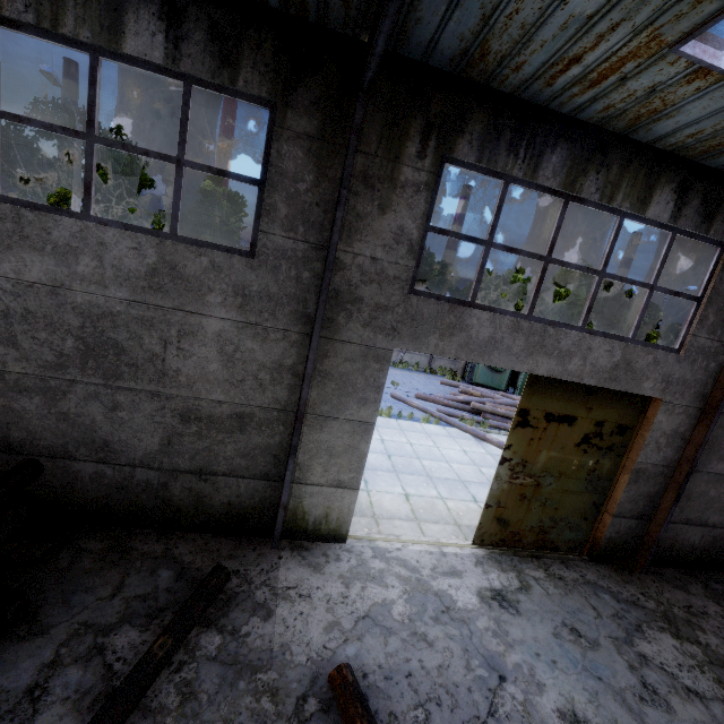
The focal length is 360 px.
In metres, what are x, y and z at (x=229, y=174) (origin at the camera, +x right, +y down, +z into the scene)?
(-1.86, -2.62, 5.06)

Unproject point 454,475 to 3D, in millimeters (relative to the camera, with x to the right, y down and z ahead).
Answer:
(2728, 3364, 10711)

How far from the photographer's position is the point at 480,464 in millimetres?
11859

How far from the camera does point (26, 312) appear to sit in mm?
5066

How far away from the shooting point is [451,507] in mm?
9070

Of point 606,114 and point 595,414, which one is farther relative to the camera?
point 595,414

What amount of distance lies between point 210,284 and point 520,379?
18092 millimetres

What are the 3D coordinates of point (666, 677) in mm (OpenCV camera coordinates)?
(4757, 4916, 5648)

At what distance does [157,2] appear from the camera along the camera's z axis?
4.41 metres

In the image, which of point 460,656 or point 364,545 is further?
point 364,545

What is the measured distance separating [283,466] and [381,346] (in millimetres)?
2685

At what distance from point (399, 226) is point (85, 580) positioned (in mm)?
6826

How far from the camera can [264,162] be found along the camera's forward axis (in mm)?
5082

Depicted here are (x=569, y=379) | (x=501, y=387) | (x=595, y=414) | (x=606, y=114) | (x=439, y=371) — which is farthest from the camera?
(x=439, y=371)

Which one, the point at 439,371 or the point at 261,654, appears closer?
the point at 261,654

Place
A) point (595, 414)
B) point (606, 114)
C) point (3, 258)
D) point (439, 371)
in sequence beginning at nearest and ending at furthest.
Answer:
point (3, 258)
point (606, 114)
point (595, 414)
point (439, 371)

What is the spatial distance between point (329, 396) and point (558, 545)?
631 cm

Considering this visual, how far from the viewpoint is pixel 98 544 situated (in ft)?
18.7

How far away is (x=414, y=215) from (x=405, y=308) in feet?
4.63

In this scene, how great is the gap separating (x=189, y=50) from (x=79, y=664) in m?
7.49

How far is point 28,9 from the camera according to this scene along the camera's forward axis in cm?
425

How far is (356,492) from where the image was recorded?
6.63 meters

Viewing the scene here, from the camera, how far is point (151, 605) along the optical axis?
496cm
